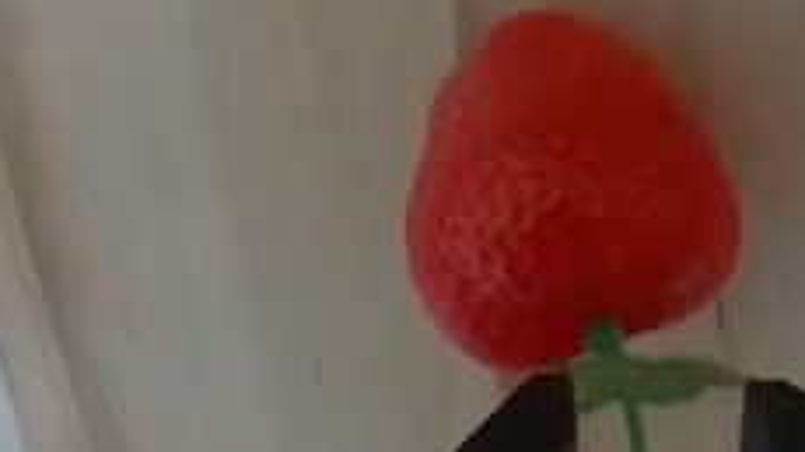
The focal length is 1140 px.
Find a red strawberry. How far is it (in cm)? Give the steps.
Location: (572, 215)
Endpoints: (408, 237), (700, 129)
Size in the image = √((700 − 408)² + (237 − 129)²) = 311 px
True size ≈ 3.7 cm
Distance from the camera = focal length × true size ÷ size in the image = 1140 × 3.7 ÷ 311 = 13.6 cm
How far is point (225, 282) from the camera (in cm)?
18.0
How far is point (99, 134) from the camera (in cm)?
17.7
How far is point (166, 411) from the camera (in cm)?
19.4
